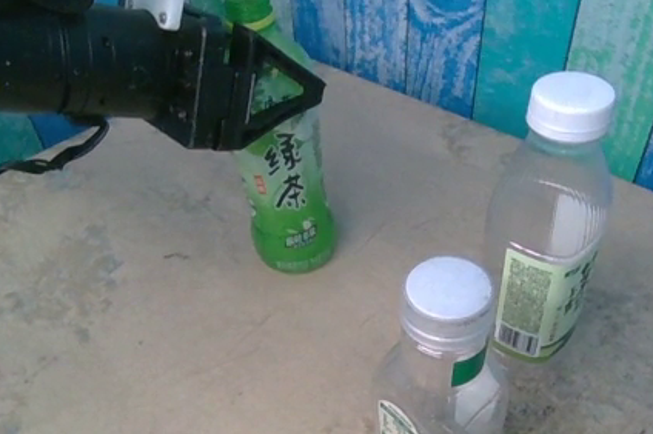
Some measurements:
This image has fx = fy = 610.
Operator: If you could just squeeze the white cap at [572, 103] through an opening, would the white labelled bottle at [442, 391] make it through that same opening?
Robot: No.
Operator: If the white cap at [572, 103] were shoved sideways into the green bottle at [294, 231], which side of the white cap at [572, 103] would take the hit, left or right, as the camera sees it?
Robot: Left.
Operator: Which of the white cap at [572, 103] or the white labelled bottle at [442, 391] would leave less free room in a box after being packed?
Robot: The white labelled bottle.
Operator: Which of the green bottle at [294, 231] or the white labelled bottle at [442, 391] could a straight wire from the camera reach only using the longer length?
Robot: The green bottle.
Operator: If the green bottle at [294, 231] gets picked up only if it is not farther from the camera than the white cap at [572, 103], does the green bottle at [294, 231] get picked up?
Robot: No.
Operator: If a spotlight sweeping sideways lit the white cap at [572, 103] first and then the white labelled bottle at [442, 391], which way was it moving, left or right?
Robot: Left.
